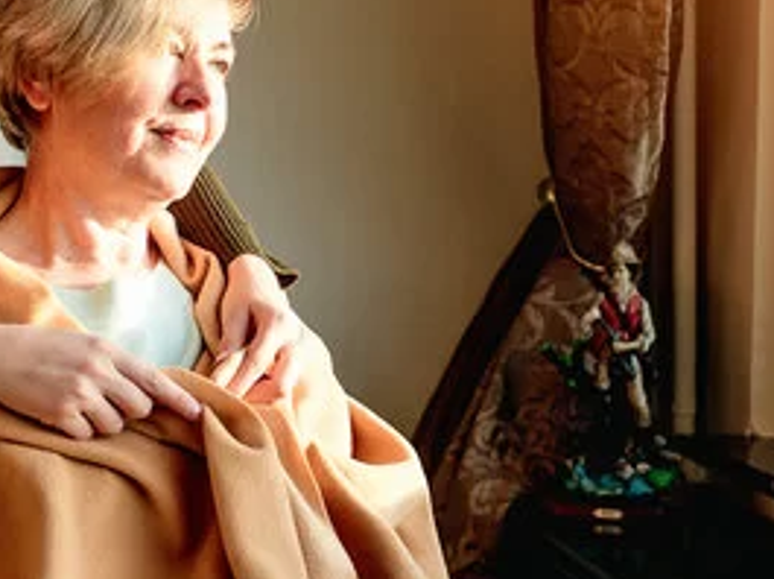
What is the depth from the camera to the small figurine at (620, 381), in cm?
215.4
